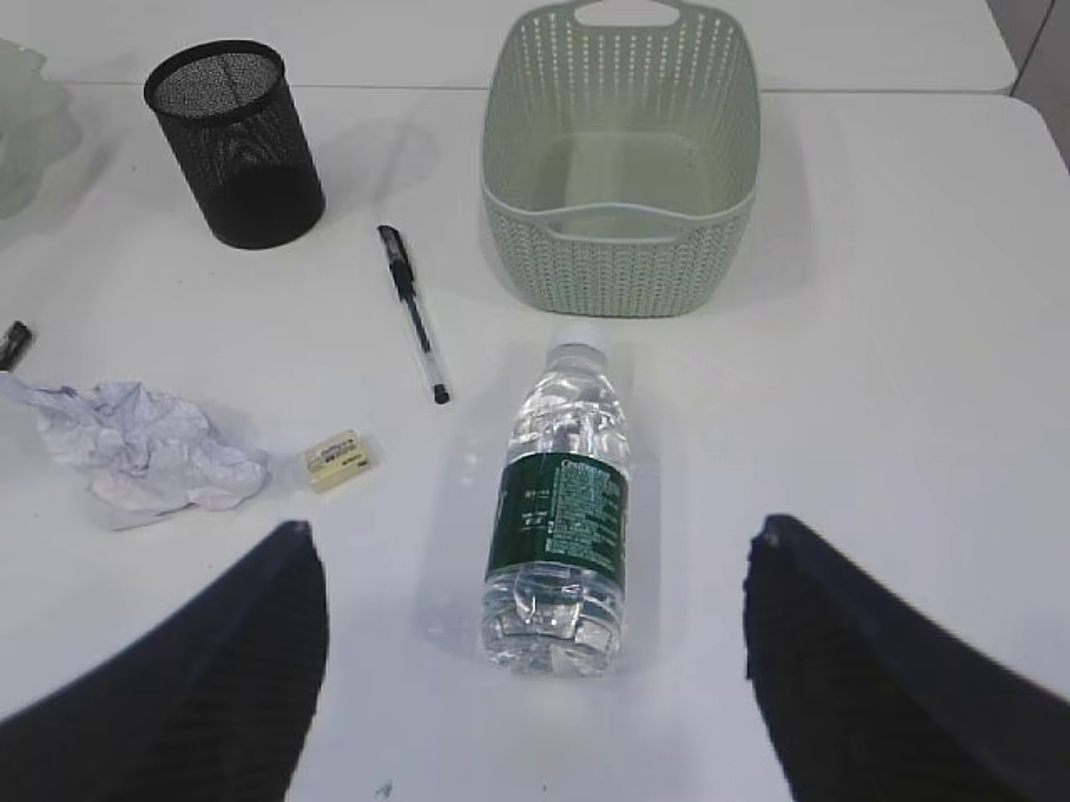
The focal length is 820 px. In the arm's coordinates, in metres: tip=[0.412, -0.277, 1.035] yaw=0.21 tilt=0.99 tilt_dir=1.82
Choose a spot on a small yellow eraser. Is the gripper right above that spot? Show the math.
Small yellow eraser: pixel (340, 458)
Where the gripper would land: (559, 770)
Gap right in the image ≈ -0.109 m
Gap up in the image ≈ 0.150 m
Image right, in the arm's axes = (cos(yaw), sin(yaw)) = (cos(0.21), sin(0.21)) = (0.978, 0.208)
Image up, in the arm's axes = (-sin(yaw), cos(yaw)) = (-0.208, 0.978)
Move = gap right × image right + gap up × image up = -0.109 × (0.978, 0.208) + 0.150 × (-0.208, 0.978) = (-0.138, 0.124) m
Target = tip + move = (0.412, -0.277) + (-0.138, 0.124) = (0.274, -0.153) m
Distance to move = √((-0.138)² + 0.124²) = 0.186 m
Lined up (within 0.02 m)? 0.186 ≥ 0.02, so no
